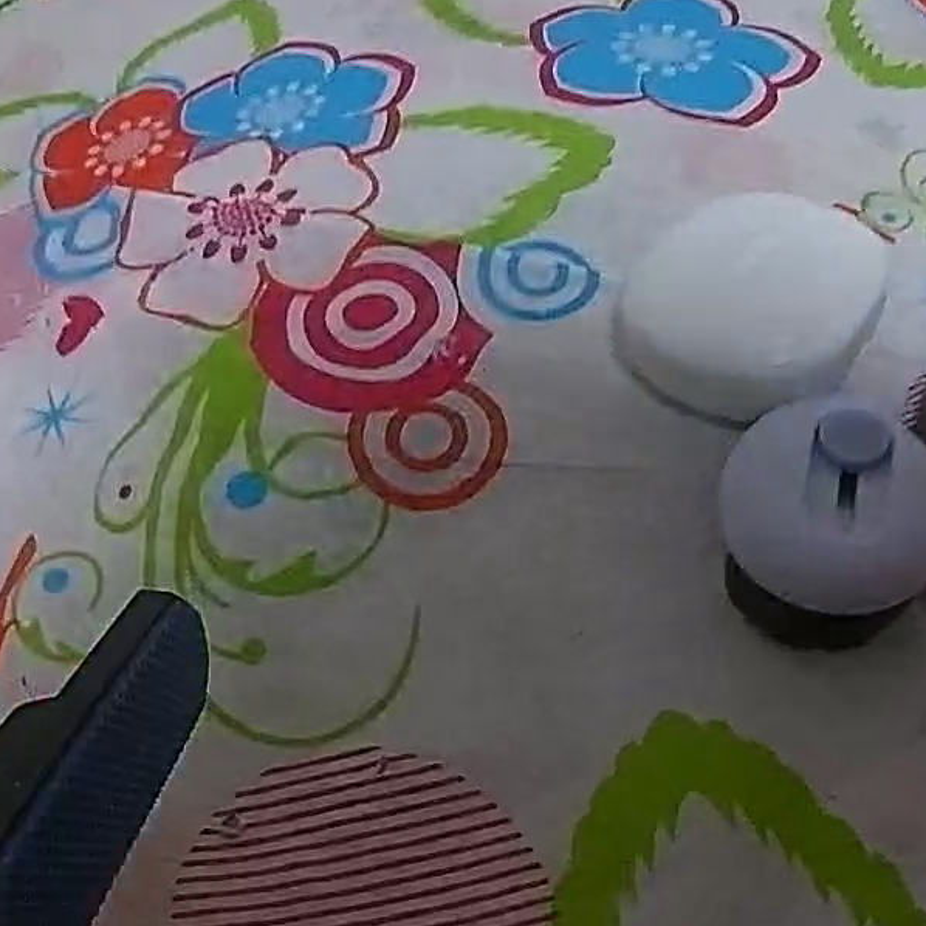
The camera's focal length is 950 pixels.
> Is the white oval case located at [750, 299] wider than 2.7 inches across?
No.
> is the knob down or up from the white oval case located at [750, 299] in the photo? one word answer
Down.
